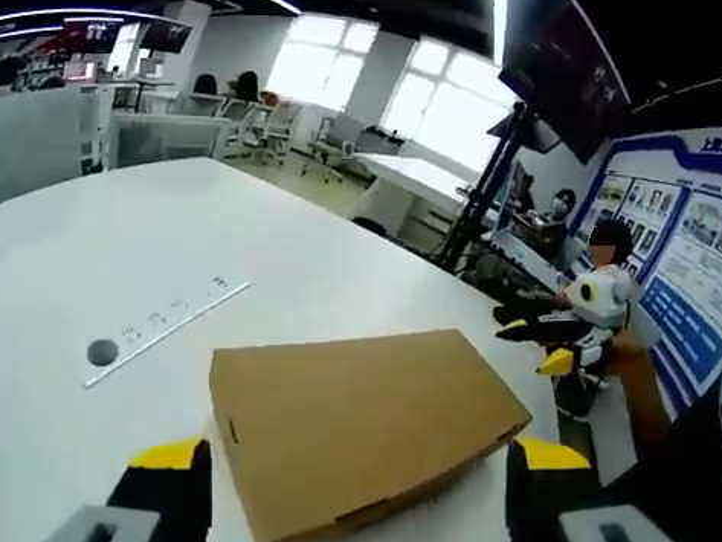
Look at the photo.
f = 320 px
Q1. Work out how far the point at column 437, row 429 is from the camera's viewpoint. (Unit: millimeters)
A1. Looks like 248 millimeters.

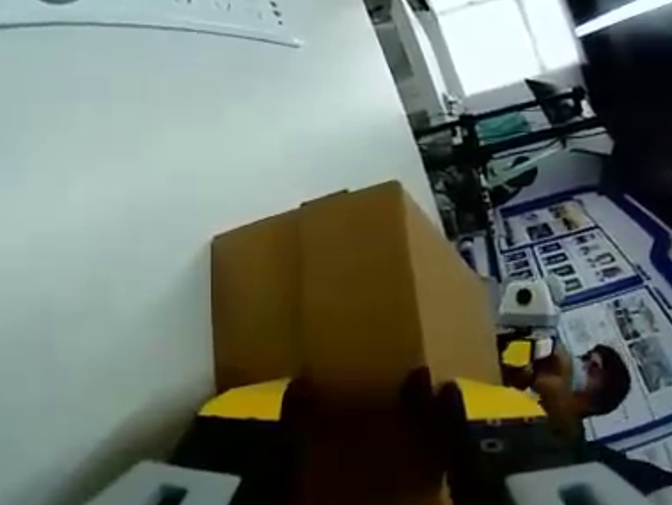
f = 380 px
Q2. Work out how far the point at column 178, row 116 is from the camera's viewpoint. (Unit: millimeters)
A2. Looks like 199 millimeters.

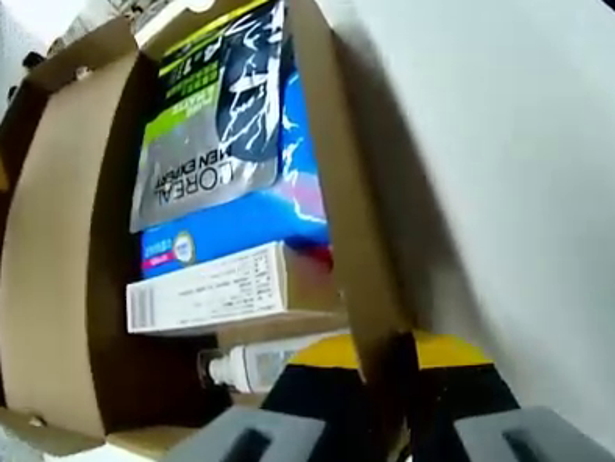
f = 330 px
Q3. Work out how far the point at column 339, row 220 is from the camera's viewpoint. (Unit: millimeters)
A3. Looks like 112 millimeters.

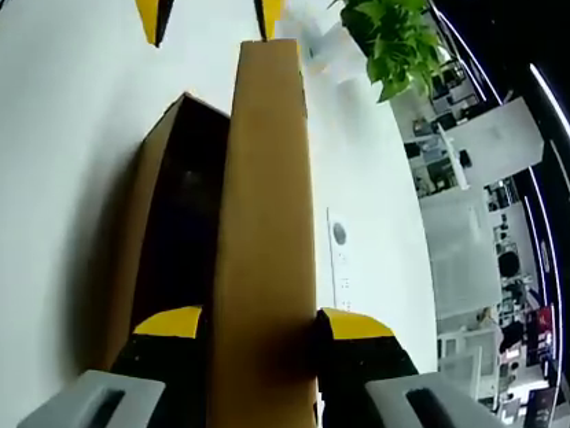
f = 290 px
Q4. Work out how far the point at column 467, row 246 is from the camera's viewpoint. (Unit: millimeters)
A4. Looks like 918 millimeters.

